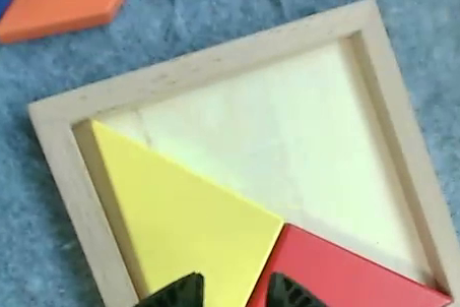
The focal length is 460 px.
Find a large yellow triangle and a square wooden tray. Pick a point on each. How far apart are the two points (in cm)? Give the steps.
Large yellow triangle: pixel (178, 224), depth: about 14.5 cm
Square wooden tray: pixel (354, 25), depth: about 16.2 cm
Difference in the image plane: about 9.2 cm
Depth difference = 16.2 - 14.5 = 1.7 cm
Distance = sqrt(difference in the image plane^2 + depth difference^2) = sqrt(9.2^2 + 1.7^2) = 9.4 cm
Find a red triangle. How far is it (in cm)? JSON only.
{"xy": [377, 300], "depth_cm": 15.9}
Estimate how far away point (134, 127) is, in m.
0.148
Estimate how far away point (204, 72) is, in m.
0.149
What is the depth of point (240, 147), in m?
0.158
